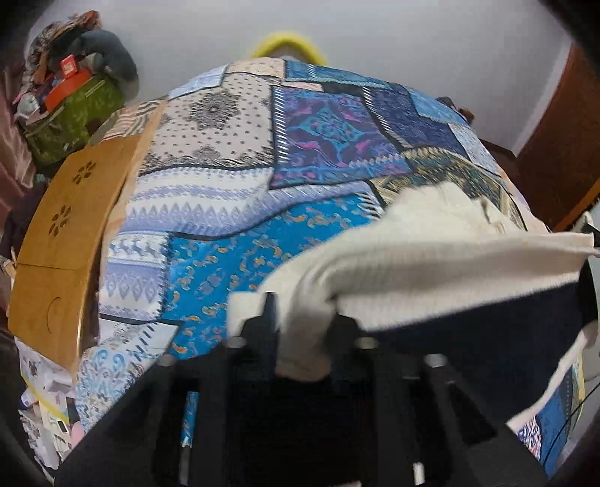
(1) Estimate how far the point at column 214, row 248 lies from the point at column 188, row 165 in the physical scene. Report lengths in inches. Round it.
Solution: 6 inches
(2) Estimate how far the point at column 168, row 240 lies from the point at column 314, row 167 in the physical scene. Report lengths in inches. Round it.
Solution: 9 inches
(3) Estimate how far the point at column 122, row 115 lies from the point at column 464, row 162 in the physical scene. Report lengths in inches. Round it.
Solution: 37 inches
